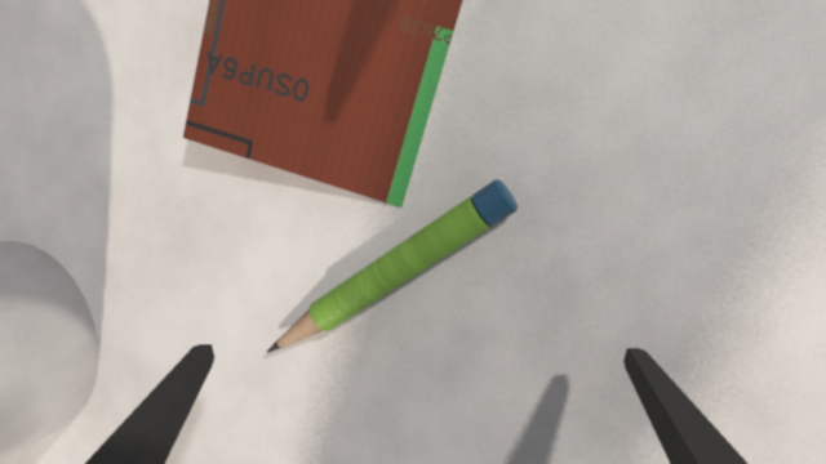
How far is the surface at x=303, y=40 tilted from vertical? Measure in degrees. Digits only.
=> 81
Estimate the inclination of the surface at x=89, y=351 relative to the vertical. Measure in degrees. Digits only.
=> 6
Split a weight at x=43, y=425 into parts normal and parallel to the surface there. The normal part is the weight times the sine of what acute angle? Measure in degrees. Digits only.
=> 6
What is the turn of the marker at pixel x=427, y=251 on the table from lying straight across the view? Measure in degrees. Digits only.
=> 34
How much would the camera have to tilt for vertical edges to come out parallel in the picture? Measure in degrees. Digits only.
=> 71
